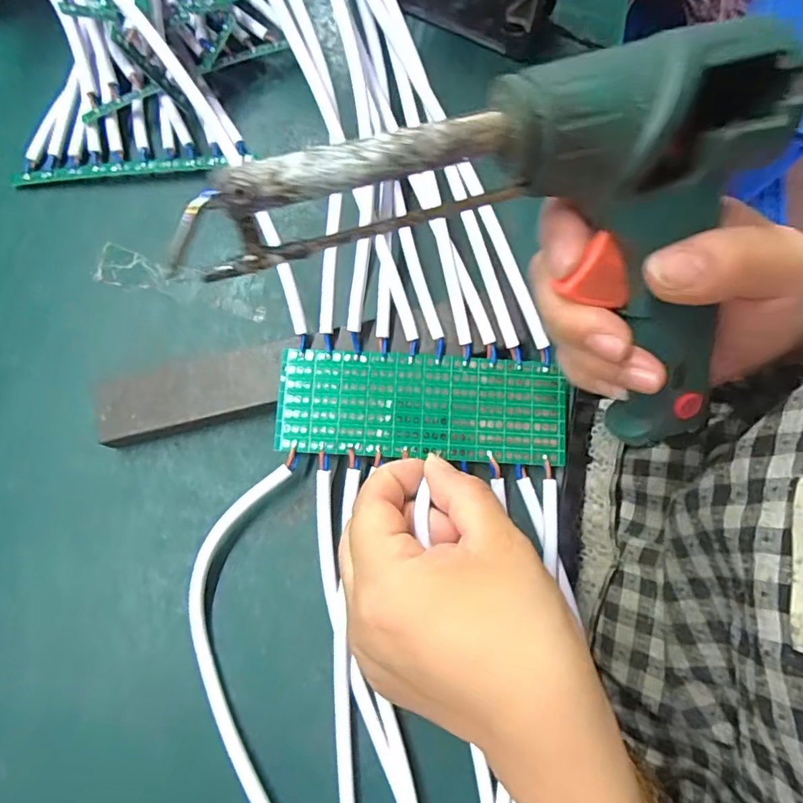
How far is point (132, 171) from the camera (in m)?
0.276
